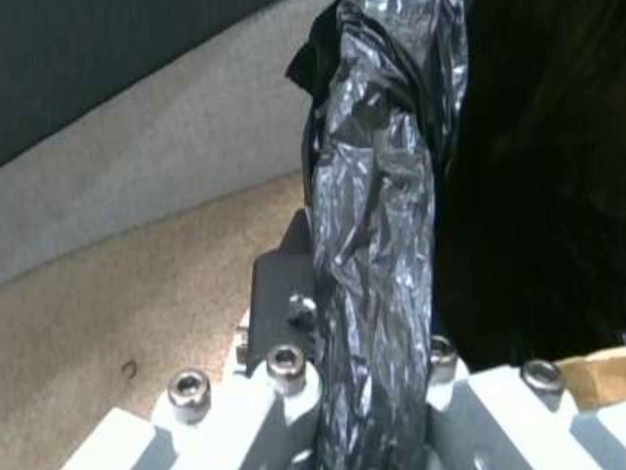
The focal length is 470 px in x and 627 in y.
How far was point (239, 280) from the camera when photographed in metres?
0.480

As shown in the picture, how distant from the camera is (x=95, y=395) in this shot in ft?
1.422

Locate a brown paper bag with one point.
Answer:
[624, 378]

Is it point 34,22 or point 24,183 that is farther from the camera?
point 24,183

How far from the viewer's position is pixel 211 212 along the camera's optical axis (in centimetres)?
52.3

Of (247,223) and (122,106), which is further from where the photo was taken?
(247,223)

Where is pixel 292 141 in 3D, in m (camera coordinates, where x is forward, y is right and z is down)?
(0.505, -0.024, -0.075)

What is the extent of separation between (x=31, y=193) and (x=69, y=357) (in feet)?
0.428

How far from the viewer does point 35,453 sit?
41.5 centimetres

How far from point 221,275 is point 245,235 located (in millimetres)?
44

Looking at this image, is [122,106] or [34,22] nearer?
[34,22]

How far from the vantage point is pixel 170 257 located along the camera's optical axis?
0.501m

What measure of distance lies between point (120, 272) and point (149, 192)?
7.7 centimetres

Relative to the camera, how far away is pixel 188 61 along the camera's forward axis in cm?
39.8

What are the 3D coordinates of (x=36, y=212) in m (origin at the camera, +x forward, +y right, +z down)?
(0.452, -0.285, -0.017)

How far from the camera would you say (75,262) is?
0.513 m

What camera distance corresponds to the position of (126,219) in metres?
0.503

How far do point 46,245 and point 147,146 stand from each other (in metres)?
0.160
